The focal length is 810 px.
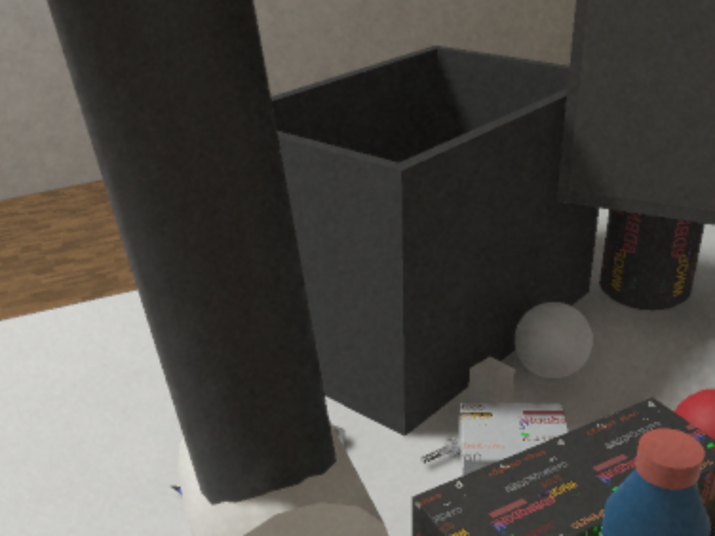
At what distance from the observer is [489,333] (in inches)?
27.27

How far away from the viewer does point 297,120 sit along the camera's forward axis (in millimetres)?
720

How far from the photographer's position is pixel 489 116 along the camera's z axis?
0.826 m

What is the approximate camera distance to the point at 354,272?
0.603m

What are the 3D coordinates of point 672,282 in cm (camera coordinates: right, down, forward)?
(30.0, 1.4, 77.4)

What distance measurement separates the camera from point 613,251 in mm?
791

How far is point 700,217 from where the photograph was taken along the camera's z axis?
647mm

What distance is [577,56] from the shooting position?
0.642 metres

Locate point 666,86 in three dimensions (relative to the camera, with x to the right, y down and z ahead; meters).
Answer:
(0.231, -0.135, 0.620)

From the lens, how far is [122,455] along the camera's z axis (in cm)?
62.9

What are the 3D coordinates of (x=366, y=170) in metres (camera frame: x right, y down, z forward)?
(0.006, -0.065, 0.557)

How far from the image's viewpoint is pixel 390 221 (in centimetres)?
55.9
